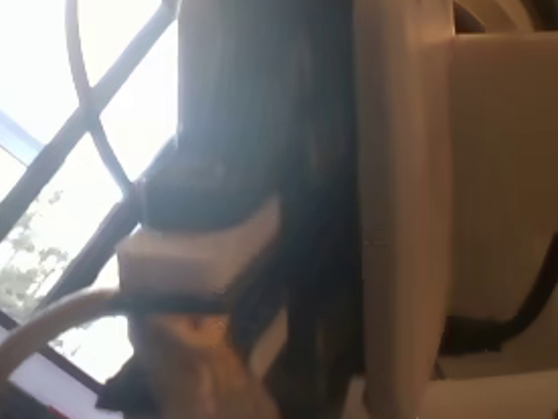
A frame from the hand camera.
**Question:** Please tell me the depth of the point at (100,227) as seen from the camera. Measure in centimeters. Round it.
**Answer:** 280

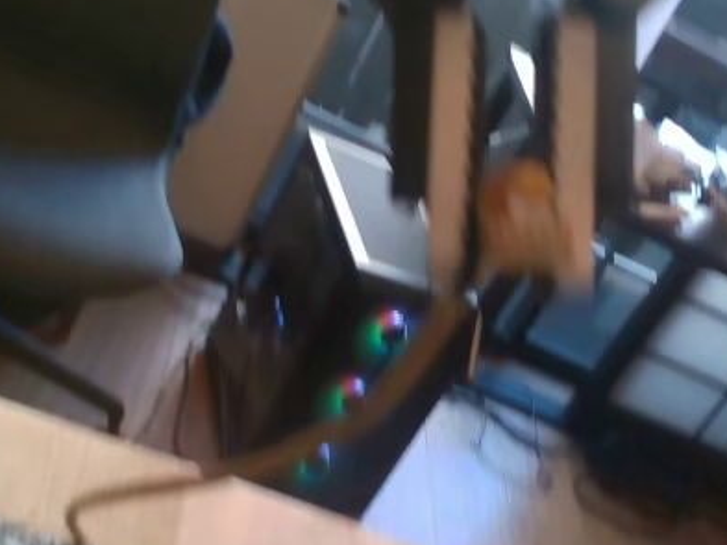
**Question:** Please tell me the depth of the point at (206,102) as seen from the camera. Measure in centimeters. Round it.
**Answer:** 183

